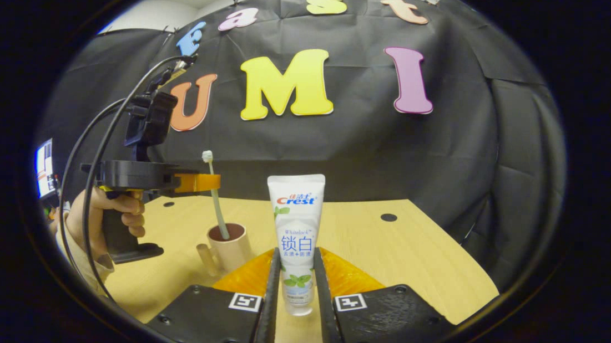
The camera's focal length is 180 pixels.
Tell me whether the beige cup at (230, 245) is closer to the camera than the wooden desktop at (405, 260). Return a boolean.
true

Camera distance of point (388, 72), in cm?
47.8 centimeters

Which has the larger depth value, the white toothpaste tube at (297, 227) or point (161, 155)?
point (161, 155)

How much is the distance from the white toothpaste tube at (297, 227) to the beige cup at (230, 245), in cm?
21.2 centimeters

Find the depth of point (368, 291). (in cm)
6.3 centimeters

